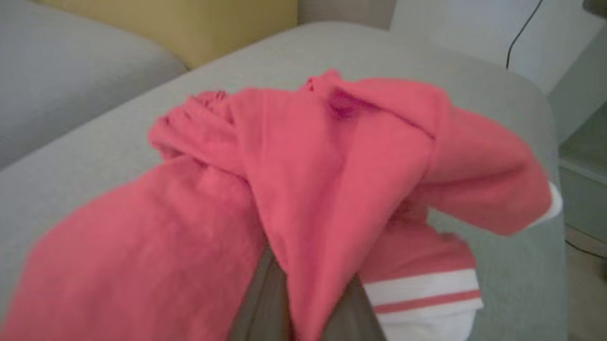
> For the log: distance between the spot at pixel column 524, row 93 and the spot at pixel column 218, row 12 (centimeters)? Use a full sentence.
The distance from the spot at pixel column 524, row 93 to the spot at pixel column 218, row 12 is 55.0cm.
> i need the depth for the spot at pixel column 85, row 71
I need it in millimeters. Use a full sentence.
The distance from the camera to the spot at pixel column 85, row 71 is 383mm.
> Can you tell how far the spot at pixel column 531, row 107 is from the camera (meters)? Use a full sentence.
Looking through the camera, the spot at pixel column 531, row 107 is about 0.318m away.
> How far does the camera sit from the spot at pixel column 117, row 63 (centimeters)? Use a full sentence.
Relative to the camera, the spot at pixel column 117, row 63 sits at a depth of 41.4cm.
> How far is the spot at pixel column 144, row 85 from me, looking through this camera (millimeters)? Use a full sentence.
The camera is separated from the spot at pixel column 144, row 85 by 432mm.
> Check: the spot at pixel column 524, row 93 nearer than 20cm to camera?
no
